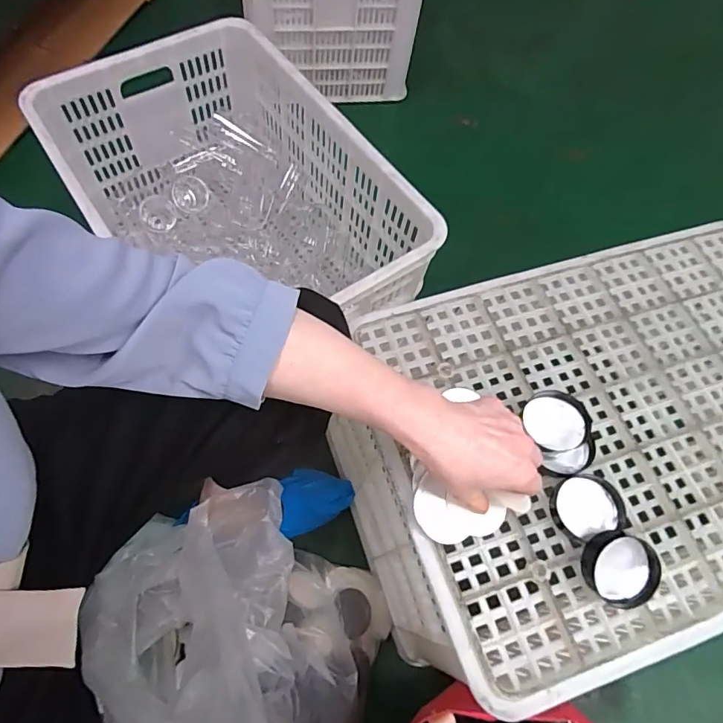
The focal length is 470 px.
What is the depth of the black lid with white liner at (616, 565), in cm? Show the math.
Opposite edges: (581, 570), (661, 570)
Actual span ≈ 7.5 cm
Span in the image = 661 - 581 = 80 px
Distance = focal length × actual span / span in the image = 470 × 7.5 / 80 = 44.1 cm
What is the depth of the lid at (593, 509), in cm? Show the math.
Opposite edges: (551, 509), (625, 509)
Actual span ≈ 7.5 cm
Span in the image = 625 - 551 = 74 px
Distance = focal length × actual span / span in the image = 470 × 7.5 / 74 = 47.6 cm
